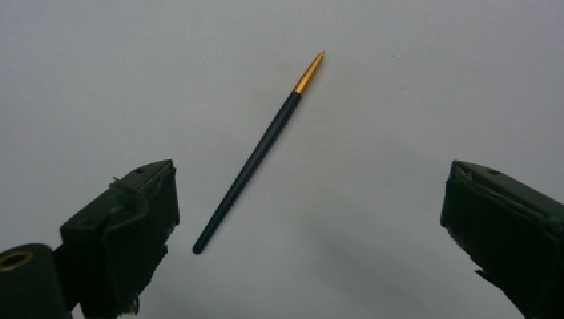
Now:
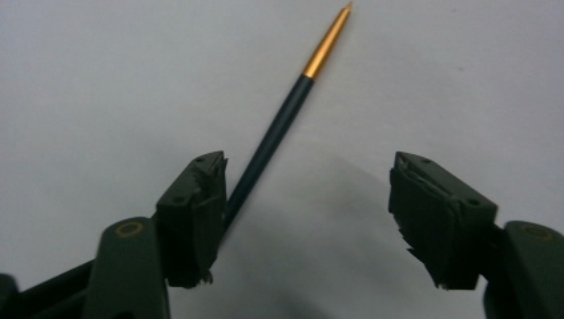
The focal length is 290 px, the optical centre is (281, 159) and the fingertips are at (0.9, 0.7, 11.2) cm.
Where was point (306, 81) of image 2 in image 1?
[295, 96]
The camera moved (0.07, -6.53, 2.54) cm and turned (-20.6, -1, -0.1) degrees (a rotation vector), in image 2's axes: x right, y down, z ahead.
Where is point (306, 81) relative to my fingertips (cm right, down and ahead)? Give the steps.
Same point in image 1: (295, 96)
Lens distortion: small
With the camera's turn undone = (295, 96) rotated by (20.6, 1, 0.1) degrees = (303, -28)
Disparity in y = -28 - 81 = -109 px
Pixels from centre = -28 - 159 = -187 px
Depth = (focal length * move down - pixels from centre * move ahead) / disparity = (290 * (-6.53) - (-187) * 2.54) / (-109) = (-1893.7 - (-474.98)) / (-109) = -1418.72 / (-109) = 13.0 cm
Right of the camera = (x - centre x) * depth / focal length = (306 - 281) * 13.0 / 290 = 1.1 cm
Down from the camera = (y - centre y) * depth / focal length = (81 - 159) * 13.0 / 290 = -3.5 cm
Offset = (right, down, depth) - fingertips = (1.1, -3.5, 13.0) - (0.9, 0.7, 11.2) = (0.2, -4.2, 1.8) cm
Would the fingertips close on that exact spot? no
